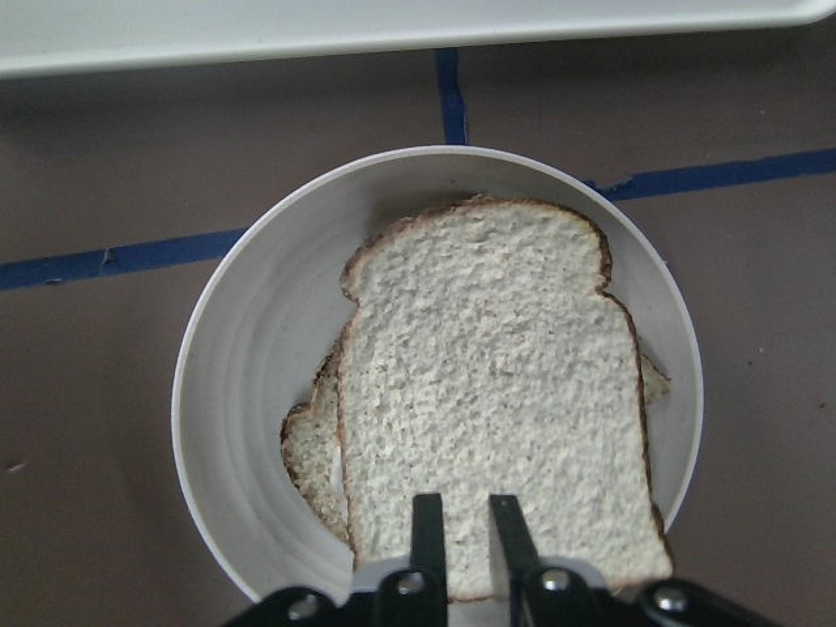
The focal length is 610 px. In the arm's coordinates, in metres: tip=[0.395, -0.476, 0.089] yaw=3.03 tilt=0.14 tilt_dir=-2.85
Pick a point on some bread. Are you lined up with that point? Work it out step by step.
Bread: pixel (489, 378)
Where the gripper would land: (438, 475)
Error right in the picture ~ 0.019 m
Error up in the picture ~ 0.032 m
Picture right, in the arm's axes = (cos(yaw), sin(yaw)) = (cos(3.03), sin(3.03)) = (-0.994, 0.111)
Picture up, in the arm's axes = (-sin(yaw), cos(yaw)) = (-0.111, -0.994)
Move = error right * picture right + error up * picture up = 0.019 * (-0.994, 0.111) + 0.032 * (-0.111, -0.994) = (-0.022, -0.030) m
Goal = tip + move = (0.395, -0.476) + (-0.022, -0.030) = (0.373, -0.506) m
Distance to move = sqrt((-0.022)**2 + (-0.030)**2) = 0.037 m
Lined up (within 0.02 m)? 0.037 >= 0.02, so no
